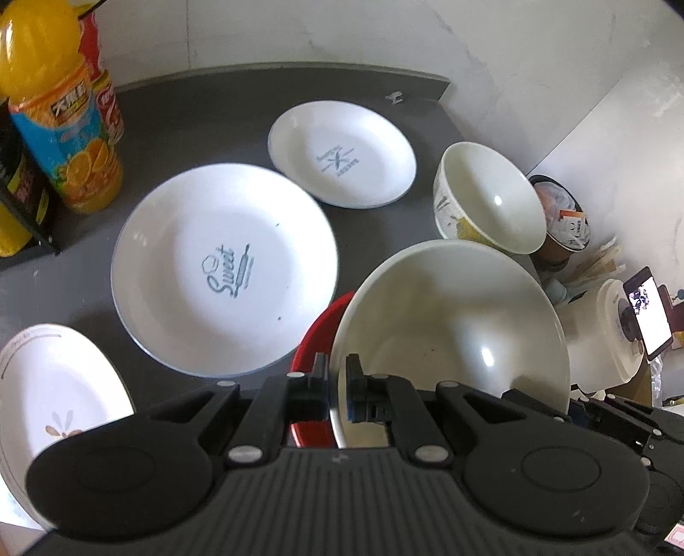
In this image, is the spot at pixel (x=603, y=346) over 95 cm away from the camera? no
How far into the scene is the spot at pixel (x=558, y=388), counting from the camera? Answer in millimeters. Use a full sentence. In this image, the depth of the spot at pixel (x=558, y=388) is roughly 155 mm.
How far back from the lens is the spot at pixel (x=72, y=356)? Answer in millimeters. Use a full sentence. From the lens, the spot at pixel (x=72, y=356) is about 203 mm away.
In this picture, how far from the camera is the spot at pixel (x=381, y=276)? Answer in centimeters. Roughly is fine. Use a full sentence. The spot at pixel (x=381, y=276) is at a depth of 16 cm.
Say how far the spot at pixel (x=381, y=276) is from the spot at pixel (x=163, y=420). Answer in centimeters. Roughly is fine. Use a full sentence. The 3D distance between the spot at pixel (x=381, y=276) and the spot at pixel (x=163, y=420) comes to 12 cm.
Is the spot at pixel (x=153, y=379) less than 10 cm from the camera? no
